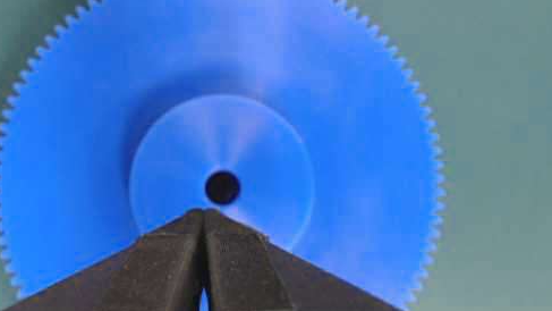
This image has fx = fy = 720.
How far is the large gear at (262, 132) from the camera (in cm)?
25.5
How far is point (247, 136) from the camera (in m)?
0.247
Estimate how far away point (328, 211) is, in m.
0.256
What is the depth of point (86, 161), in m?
0.252
